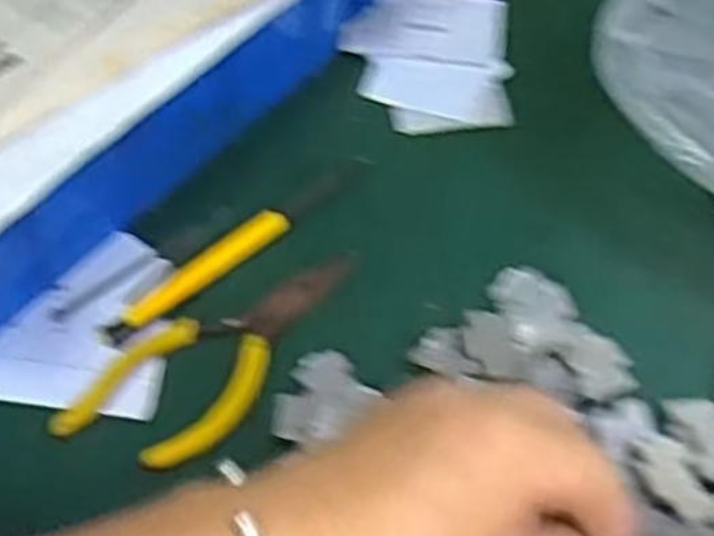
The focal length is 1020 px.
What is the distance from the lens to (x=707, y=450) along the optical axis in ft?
1.325

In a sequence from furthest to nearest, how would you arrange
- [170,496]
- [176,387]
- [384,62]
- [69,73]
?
1. [384,62]
2. [176,387]
3. [69,73]
4. [170,496]

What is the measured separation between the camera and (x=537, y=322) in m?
0.428

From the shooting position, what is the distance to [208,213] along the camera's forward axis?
17.68 inches

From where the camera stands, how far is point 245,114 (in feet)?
1.527

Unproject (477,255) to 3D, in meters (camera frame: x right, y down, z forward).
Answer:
(0.051, -0.005, 0.452)

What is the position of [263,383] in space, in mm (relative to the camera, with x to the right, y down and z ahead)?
(-37, 45, 404)

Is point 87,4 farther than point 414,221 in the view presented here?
No

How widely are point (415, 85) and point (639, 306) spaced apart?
14.7 cm

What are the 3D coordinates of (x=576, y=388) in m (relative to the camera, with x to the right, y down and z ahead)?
(0.084, 0.047, 0.413)

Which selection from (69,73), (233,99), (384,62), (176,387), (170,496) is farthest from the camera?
(384,62)

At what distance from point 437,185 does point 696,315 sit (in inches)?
4.77

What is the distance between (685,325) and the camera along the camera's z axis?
17.48 inches

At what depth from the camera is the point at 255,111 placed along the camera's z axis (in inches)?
18.54

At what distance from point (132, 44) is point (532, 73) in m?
0.224

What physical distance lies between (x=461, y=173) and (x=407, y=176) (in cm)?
2.5

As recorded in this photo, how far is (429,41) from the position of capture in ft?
1.685

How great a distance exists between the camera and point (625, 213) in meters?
0.477

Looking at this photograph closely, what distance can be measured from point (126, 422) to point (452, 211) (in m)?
0.172

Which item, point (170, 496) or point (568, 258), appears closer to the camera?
point (170, 496)

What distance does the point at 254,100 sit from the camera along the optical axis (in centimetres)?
46.5

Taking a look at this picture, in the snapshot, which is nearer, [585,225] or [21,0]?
[21,0]

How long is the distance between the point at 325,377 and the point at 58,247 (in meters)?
0.124
